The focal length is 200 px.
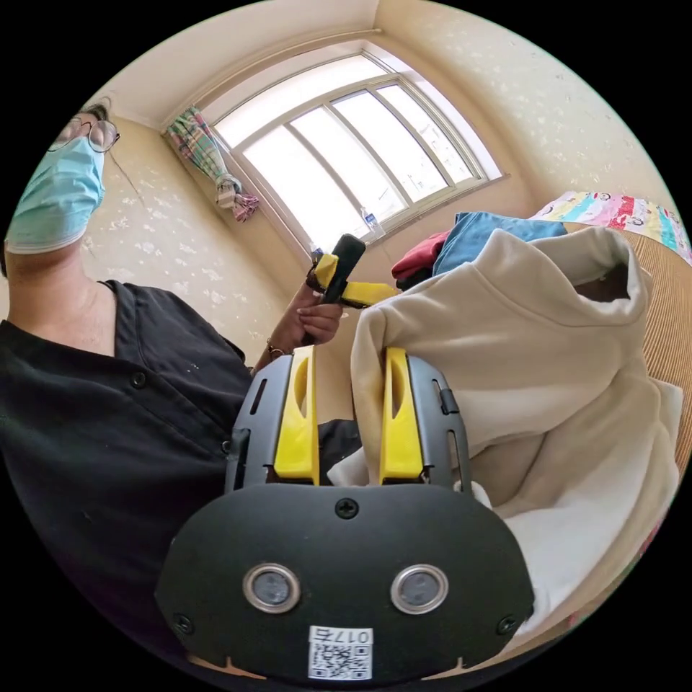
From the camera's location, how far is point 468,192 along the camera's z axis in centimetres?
106.0

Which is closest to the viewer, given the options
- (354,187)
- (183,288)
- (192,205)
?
(183,288)

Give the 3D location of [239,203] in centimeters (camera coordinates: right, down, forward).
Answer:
(-73.0, -102.7, 103.4)

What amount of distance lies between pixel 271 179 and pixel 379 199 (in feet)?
2.910

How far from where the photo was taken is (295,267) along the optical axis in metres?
1.355

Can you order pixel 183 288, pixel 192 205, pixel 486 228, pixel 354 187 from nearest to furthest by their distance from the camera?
pixel 486 228
pixel 183 288
pixel 192 205
pixel 354 187

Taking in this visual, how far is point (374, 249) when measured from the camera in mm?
1304

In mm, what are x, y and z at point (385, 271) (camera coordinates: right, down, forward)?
(277, -596, 1362)

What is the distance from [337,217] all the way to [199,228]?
38.77 inches

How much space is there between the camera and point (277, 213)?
1.192 metres

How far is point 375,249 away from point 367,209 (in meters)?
0.373

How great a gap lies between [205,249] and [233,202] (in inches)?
20.96

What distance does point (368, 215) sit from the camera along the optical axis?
1272 mm

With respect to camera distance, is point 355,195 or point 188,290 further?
point 355,195

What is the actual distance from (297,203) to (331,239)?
41.1 centimetres

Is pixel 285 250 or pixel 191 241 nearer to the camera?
pixel 191 241

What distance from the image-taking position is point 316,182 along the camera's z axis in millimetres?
1225

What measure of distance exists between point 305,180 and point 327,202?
0.882 feet

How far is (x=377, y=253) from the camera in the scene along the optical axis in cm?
131.3

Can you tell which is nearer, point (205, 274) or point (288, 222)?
point (205, 274)

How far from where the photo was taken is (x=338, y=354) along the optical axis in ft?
5.423

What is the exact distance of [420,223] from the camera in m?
1.198

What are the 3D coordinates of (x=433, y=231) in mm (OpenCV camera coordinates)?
(624, -880, 1215)
